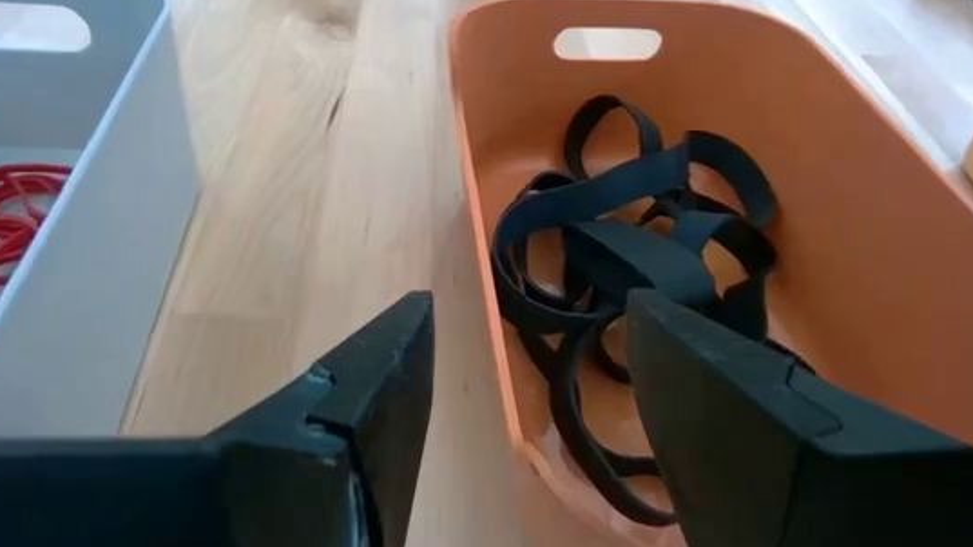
**Is 8 inches more than the distance from the fingertips to the orange basket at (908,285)?
a. Yes b. No**
a

